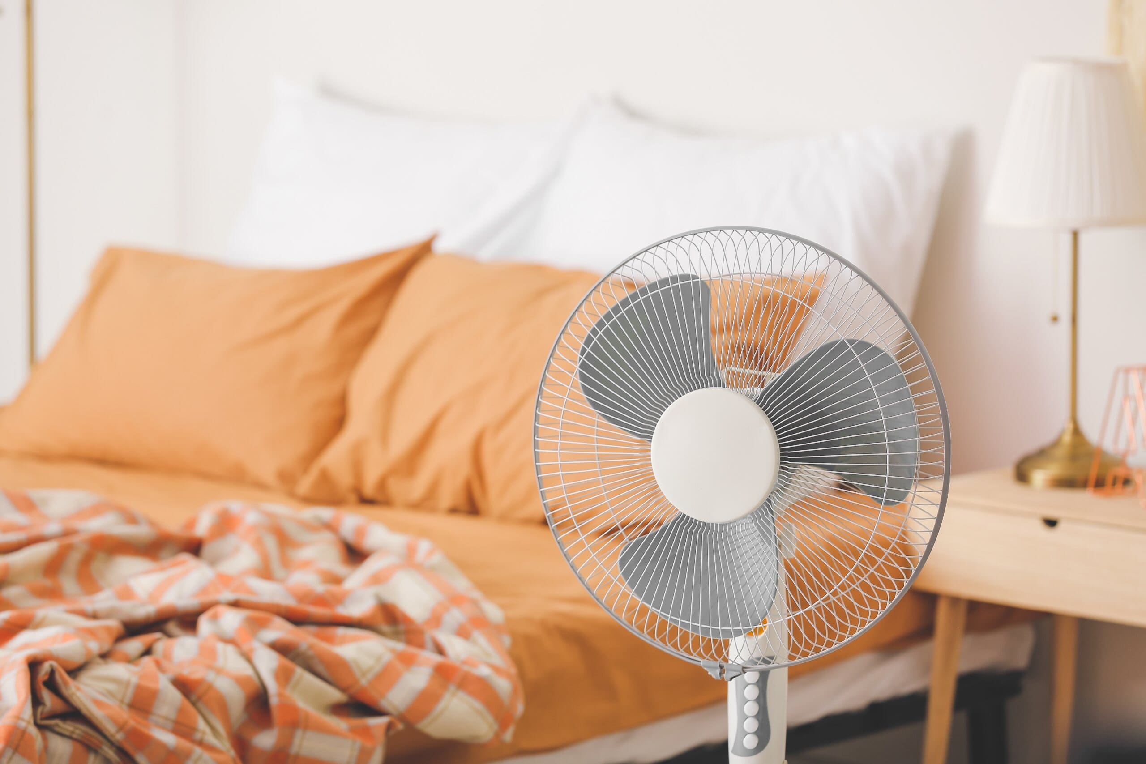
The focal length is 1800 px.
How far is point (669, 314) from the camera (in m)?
1.660
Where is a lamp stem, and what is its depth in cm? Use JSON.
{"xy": [1074, 331], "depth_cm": 233.8}
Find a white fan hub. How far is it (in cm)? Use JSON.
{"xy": [715, 455], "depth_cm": 159.3}
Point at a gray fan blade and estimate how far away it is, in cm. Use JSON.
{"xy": [848, 417], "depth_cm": 159.2}
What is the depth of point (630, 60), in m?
3.011
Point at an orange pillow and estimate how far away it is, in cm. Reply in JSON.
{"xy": [457, 387], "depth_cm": 246.5}
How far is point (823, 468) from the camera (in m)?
1.605
